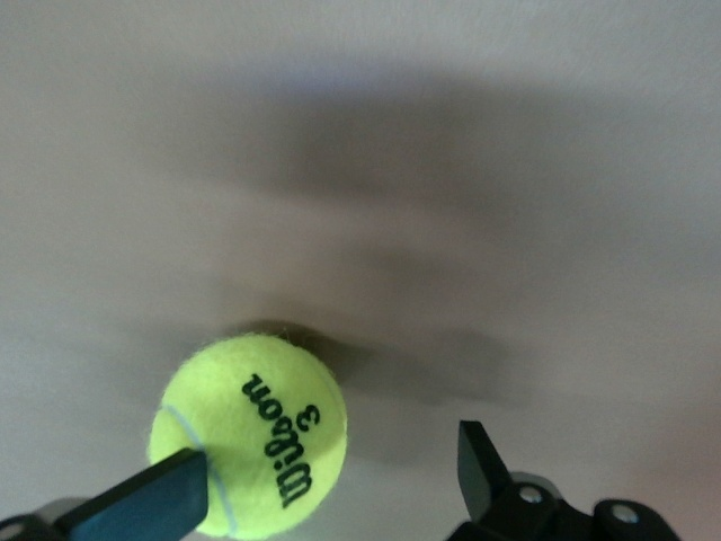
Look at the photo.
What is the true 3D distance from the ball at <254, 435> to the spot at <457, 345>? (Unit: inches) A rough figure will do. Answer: 3 inches
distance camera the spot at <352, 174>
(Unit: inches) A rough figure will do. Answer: 6 inches
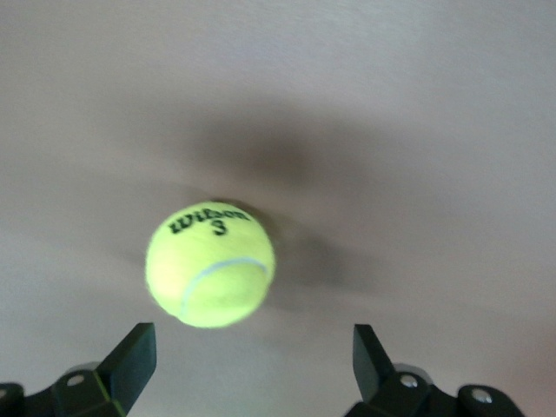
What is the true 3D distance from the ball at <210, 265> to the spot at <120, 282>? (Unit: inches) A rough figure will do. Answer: 5 inches
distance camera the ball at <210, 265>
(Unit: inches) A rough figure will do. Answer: 6 inches
